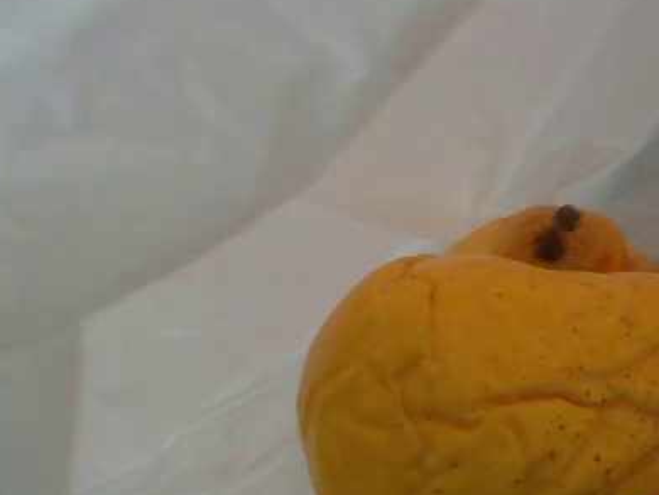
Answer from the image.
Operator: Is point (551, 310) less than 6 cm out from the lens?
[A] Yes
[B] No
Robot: [B] No
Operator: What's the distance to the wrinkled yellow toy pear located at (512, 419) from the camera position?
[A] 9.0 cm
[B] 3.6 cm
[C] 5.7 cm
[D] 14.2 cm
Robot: [A] 9.0 cm
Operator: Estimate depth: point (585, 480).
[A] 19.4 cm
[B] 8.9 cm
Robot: [B] 8.9 cm
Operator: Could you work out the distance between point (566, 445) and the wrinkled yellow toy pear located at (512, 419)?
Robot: 0.8 cm
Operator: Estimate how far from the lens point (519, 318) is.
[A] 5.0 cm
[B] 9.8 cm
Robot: [B] 9.8 cm
